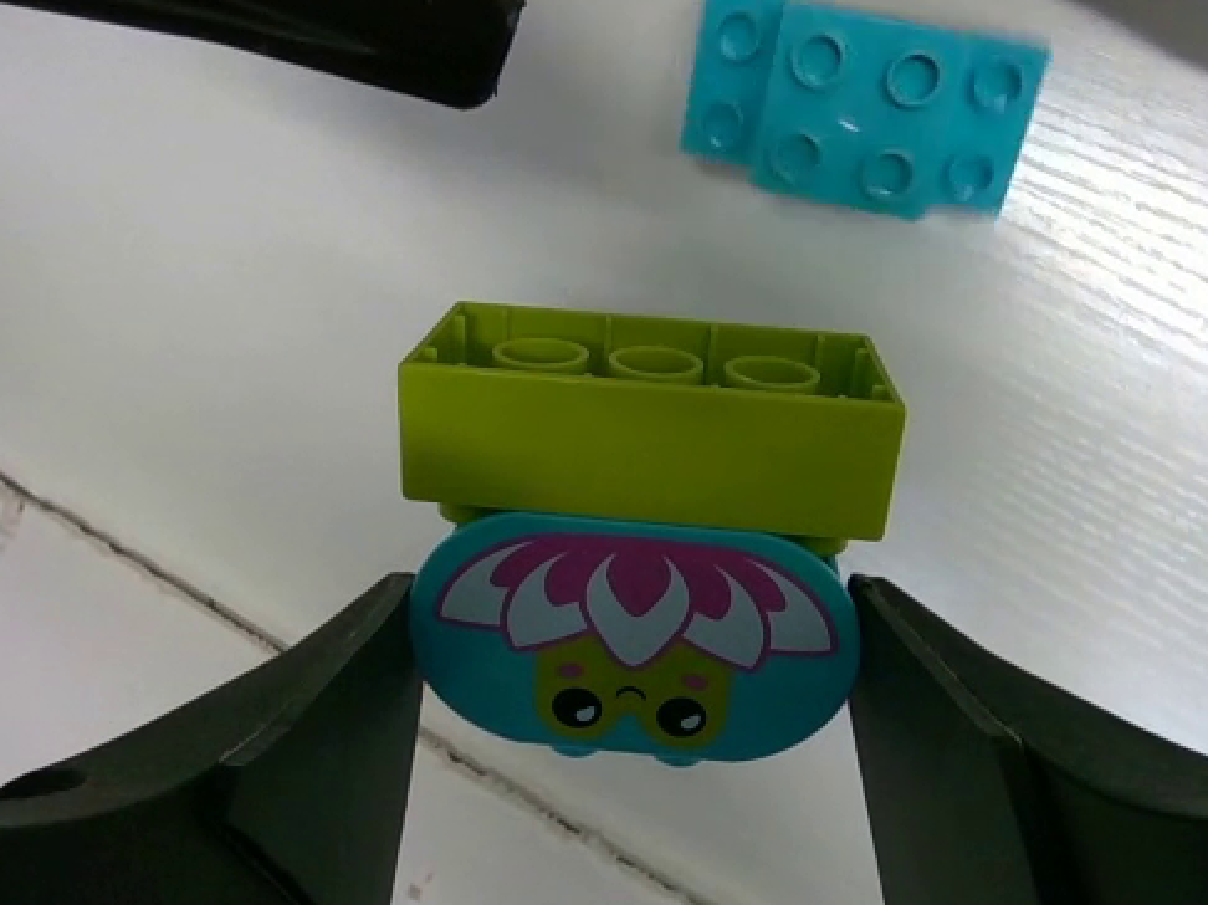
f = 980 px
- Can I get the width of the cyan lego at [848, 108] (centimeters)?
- The real width of the cyan lego at [848, 108] is roughly 3.4 cm.
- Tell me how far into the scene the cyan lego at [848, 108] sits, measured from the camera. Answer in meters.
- Looking through the camera, the cyan lego at [848, 108] is about 0.179 m away.
